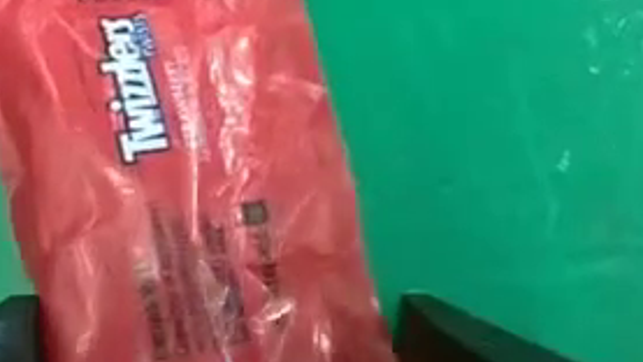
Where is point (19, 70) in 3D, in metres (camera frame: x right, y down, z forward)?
(-0.042, -0.015, 0.100)

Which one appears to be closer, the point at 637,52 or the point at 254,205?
the point at 254,205

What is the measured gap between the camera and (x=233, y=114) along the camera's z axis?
0.107 metres

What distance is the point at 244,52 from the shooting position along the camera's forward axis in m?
0.111

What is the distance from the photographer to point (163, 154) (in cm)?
10.2

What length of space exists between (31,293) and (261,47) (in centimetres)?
4.8

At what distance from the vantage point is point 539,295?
0.112 m

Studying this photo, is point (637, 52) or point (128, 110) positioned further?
point (637, 52)

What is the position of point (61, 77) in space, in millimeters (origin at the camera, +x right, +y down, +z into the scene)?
(-36, -14, 101)

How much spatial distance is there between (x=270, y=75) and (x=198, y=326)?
38mm

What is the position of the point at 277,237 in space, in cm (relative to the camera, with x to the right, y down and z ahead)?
(-0.6, 0.8, 10.4)

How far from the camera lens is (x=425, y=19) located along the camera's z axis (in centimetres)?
12.0

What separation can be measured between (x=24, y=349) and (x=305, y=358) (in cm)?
3.7

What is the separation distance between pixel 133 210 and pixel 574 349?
63mm

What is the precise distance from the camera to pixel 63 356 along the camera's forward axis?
9.1 cm

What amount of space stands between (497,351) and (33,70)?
0.070 meters

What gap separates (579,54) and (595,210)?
0.94 inches

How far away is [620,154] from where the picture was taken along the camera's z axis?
12.0cm

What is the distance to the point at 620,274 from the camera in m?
0.115

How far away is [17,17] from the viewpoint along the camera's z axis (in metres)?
0.102

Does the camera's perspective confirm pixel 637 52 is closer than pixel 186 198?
No
